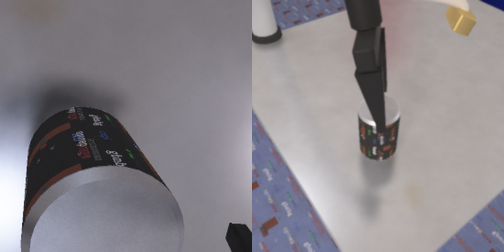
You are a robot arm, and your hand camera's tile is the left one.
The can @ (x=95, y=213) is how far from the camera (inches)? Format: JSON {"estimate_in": 6.1}
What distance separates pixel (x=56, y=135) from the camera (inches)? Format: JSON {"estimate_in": 8.1}
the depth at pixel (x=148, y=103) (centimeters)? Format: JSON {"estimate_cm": 26.3}
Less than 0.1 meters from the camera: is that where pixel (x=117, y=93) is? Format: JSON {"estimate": false}
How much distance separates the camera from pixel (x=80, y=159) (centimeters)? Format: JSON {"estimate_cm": 16.3}
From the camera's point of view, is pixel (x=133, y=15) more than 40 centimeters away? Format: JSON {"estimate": false}
